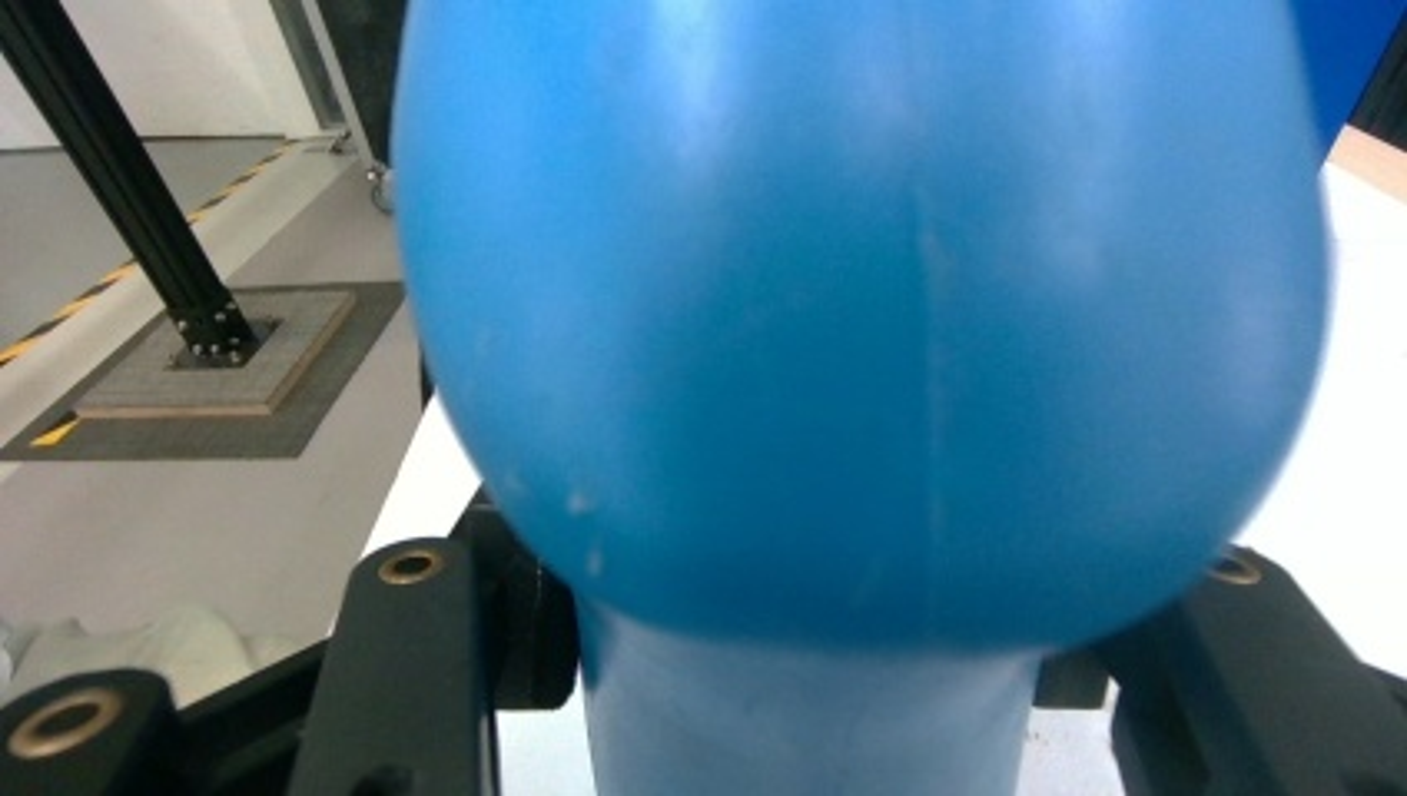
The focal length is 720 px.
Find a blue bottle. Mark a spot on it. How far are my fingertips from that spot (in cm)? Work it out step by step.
Where the fingertips would meet: pixel (759, 439), depth ≈ 11.2 cm
Blue bottle: pixel (864, 333), depth ≈ 4.1 cm
Ahead = object depth − fingertip depth = 4.1 − 11.2 = -7.1 cm
Right of the fingertips ≈ 0.0 cm
Down from the fingertips ≈ -1.0 cm
Distance = √(ahead² + right² + down²) = √((-7.1)² + 0.0² + (-1.0)²) = 7.2 cm
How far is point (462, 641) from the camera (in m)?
0.06
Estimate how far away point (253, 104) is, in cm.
251.1
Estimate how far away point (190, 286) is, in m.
1.38
